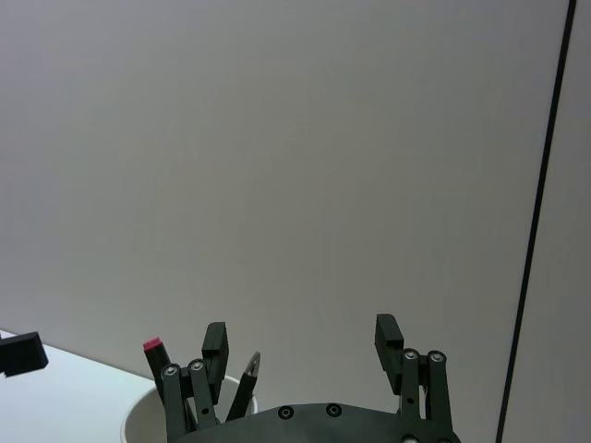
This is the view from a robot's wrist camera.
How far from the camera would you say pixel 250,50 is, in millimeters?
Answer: 322 millimeters
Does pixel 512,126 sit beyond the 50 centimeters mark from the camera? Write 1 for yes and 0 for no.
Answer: 0
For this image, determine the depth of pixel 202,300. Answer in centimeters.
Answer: 40.9 centimeters
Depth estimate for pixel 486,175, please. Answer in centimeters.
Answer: 26.8 centimeters
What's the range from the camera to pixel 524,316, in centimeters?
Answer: 27.8 centimeters
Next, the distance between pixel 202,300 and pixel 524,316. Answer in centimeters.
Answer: 31.0 centimeters
